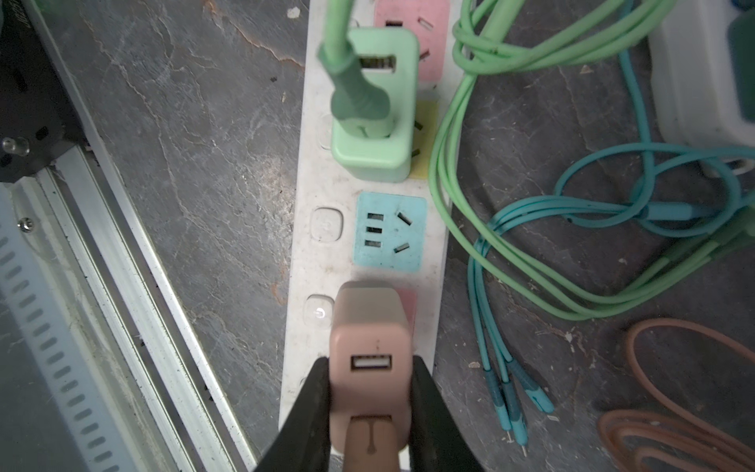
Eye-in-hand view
Is the brown coil on the right-hand or left-hand side of the green charger in this picture?
right
Looking at the picture, would you say the pink plug is left or right of the brown coil?
left
Which way across the photo must the bare blue socket be dragged so that it reaches the brown coil? Answer right or left.
right
is the green charger closer to the camera than the bare blue socket or farther? one word please
closer
Is the bare blue socket narrow enough to fit in a gripper that opens to 10 millimetres? Yes or no?
no
Is the pink plug positioned nearer to the camera than the brown coil, or farther away from it? Answer with closer or farther.
closer
